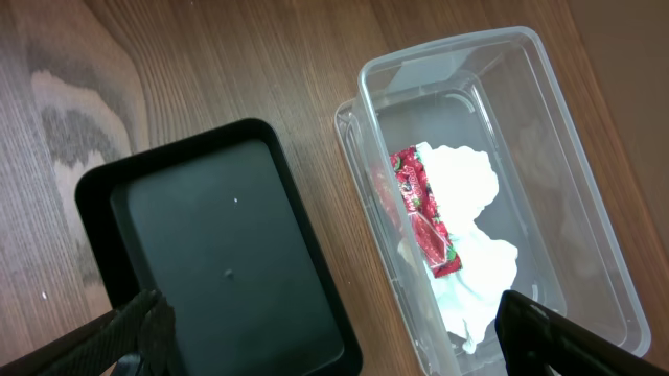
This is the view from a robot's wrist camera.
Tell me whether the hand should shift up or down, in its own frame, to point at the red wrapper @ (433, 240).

Go down.

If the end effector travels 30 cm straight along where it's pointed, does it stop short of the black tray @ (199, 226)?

No

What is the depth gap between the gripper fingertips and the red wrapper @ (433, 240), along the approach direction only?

Close to 21.5 cm.

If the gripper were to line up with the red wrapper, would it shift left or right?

Right, that's it.

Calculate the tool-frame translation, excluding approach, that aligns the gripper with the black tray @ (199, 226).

Move 14.0 cm to the left and 11.6 cm down.

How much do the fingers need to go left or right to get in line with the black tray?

Approximately 14.0 cm to the left.

